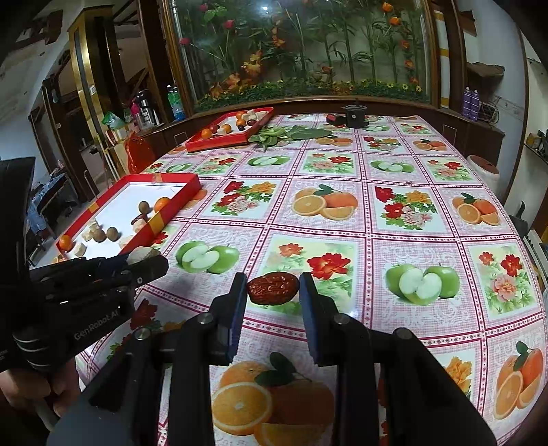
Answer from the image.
depth margin point (290,64) over point (202,323)	40.0 inches
point (108,282) vs point (438,222) farther	point (438,222)
depth to the wrinkled red date near (273,288)	4.2 inches
